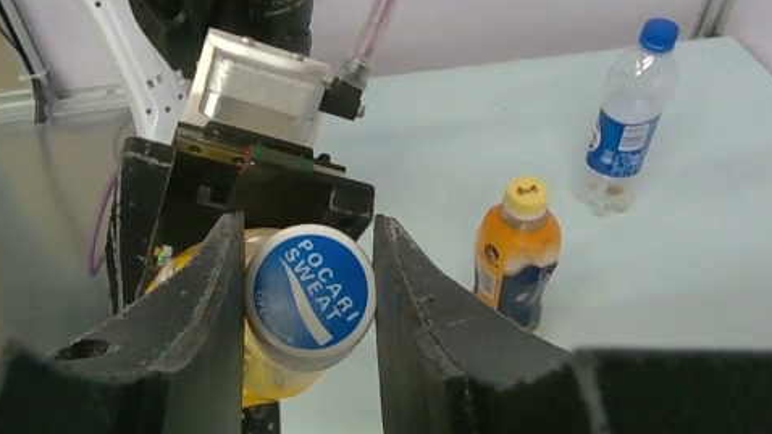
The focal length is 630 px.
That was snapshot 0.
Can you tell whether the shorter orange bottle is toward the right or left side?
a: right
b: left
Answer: a
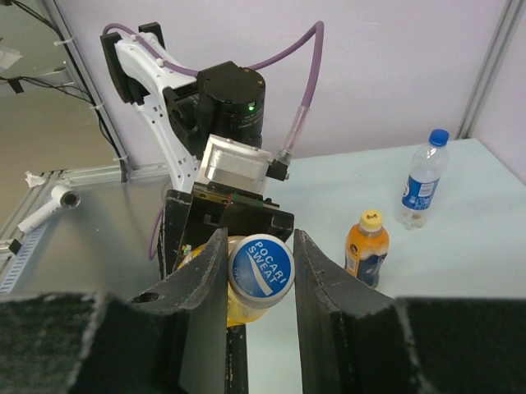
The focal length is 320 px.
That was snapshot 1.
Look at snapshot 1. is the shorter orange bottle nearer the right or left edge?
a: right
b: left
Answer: a
